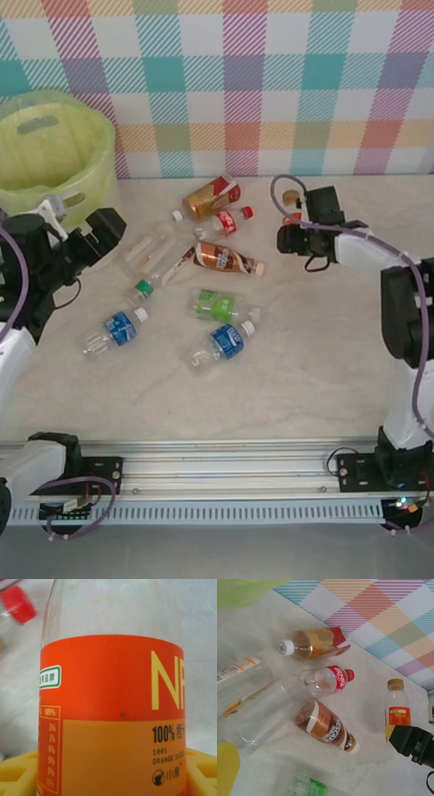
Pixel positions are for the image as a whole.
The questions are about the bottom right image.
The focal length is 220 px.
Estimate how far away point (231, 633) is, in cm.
38.4
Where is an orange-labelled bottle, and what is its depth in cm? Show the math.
Location: (396, 711)
Opposite edges: (385, 702), (408, 702)
Span in the image = 408 - 385 = 23 px
Real span ≈ 5.1 cm
Depth = focal length * real span / span in the image = 220 * 5.1 / 23 = 48.8 cm
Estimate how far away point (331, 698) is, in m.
0.506
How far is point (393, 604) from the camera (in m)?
0.567
